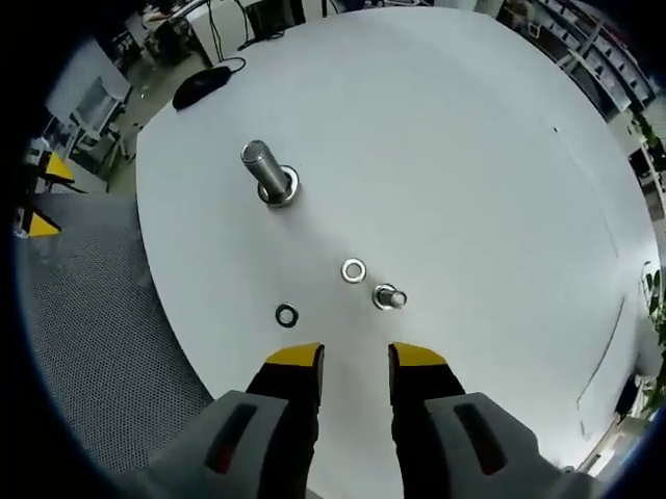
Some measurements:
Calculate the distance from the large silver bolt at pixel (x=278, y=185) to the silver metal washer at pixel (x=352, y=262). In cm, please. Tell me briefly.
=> Estimated: 8.2 cm.
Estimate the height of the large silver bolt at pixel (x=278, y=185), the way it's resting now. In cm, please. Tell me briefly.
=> I'd say 6.7 cm.
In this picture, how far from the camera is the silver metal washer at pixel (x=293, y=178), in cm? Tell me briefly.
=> 17.0 cm, roughly.
